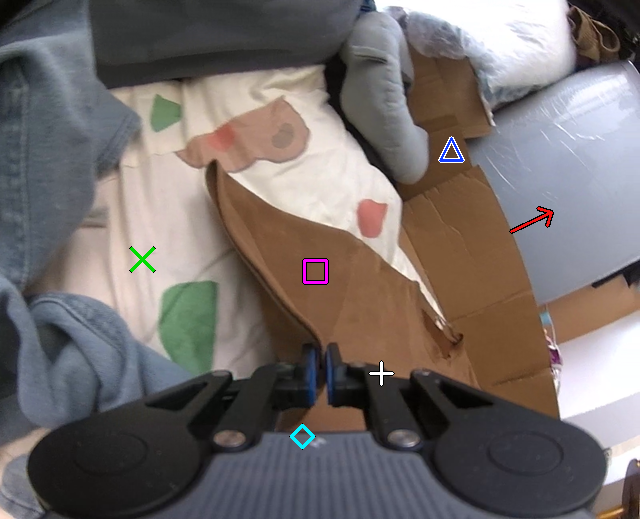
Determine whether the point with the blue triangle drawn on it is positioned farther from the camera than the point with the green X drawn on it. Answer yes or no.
Yes.

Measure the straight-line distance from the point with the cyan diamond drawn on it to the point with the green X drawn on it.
6.8 inches.

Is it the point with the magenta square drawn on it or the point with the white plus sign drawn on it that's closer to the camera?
The point with the white plus sign drawn on it.

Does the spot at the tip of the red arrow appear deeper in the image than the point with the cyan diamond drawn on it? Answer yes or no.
Yes.

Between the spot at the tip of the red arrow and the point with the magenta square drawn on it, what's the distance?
21.7 inches.

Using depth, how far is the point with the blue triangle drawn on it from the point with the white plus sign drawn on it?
22.3 inches.

